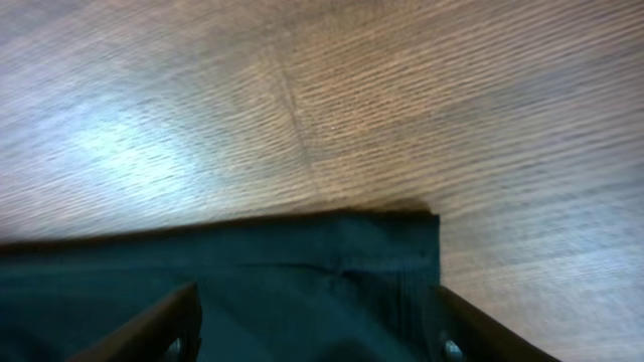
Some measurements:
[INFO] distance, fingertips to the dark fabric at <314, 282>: 0.077 metres
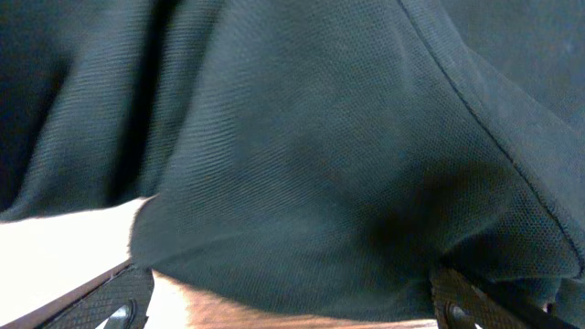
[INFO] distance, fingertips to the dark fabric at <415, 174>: 0.050 metres
